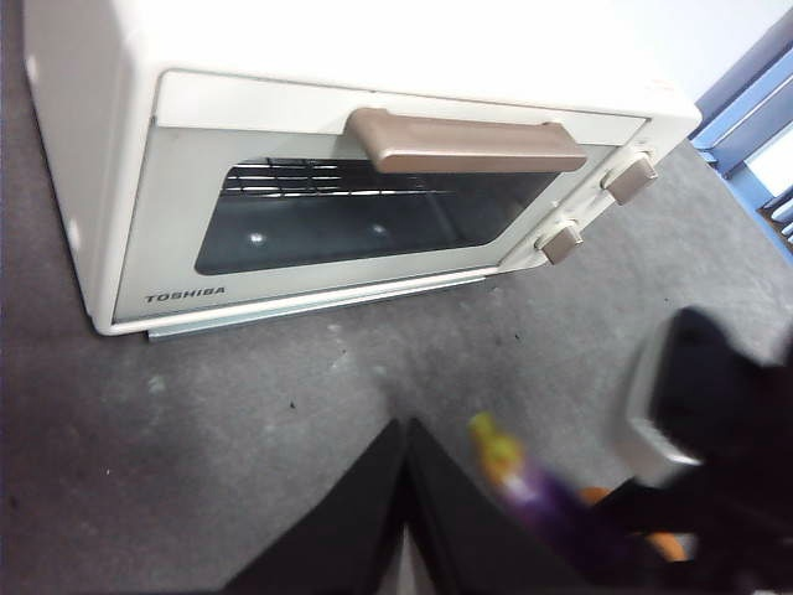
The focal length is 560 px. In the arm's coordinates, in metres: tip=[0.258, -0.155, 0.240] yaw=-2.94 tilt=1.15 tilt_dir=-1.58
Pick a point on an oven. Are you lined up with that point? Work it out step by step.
Oven: pixel (124, 149)
Spot straight below the gripper: below the image
Gap right in the image ~ -0.091 m
Gap up in the image ~ 0.118 m
Image right, in the arm's axes = (cos(yaw), sin(yaw)) = (cos(-2.94), sin(-2.94)) = (-0.980, -0.200)
Image up, in the arm's axes = (-sin(yaw), cos(yaw)) = (0.200, -0.980)
Move = gap right * image right + gap up * image up = -0.091 * (-0.980, -0.200) + 0.118 * (0.200, -0.980) = (0.113, -0.097) m
Goal = tip + move = (0.258, -0.155) + (0.113, -0.097) = (0.371, -0.252) m
Distance to move = sqrt(0.113**2 + (-0.097)**2) = 0.149 m
Lined up (within 0.02 m)? 0.149 >= 0.02, so no
